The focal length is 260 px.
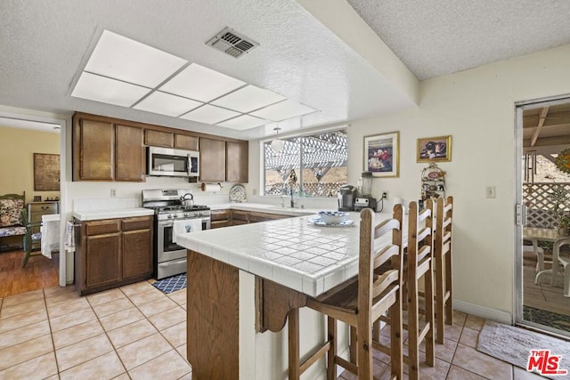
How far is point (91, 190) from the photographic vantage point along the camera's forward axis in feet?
11.4

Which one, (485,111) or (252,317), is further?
(485,111)

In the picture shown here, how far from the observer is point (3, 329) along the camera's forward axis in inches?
87.4

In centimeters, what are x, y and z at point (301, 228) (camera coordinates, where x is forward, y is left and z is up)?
(189, -12, -28)

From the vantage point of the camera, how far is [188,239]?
1.48 m

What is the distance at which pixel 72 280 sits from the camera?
3338 millimetres

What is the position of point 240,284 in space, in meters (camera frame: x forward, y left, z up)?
(1.23, 0.21, -0.44)

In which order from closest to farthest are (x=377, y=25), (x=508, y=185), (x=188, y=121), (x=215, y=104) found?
(x=377, y=25)
(x=508, y=185)
(x=215, y=104)
(x=188, y=121)

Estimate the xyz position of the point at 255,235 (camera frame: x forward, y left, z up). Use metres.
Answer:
(1.63, 0.19, -0.28)

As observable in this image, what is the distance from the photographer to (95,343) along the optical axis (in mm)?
2043

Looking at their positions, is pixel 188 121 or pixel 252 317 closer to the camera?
pixel 252 317

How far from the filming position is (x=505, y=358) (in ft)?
6.03

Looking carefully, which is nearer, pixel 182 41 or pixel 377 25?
pixel 182 41

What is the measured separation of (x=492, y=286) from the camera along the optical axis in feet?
7.89

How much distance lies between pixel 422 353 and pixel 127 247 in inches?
129

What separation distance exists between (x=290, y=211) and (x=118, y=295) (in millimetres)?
2248

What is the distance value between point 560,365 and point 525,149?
1.68 metres

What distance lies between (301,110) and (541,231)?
256 centimetres

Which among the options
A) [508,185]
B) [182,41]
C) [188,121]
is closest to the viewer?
[182,41]

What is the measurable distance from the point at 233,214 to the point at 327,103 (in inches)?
97.7

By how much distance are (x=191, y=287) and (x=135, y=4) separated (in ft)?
4.98

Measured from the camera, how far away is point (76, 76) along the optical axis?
6.87 ft

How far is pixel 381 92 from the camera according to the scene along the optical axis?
241 centimetres
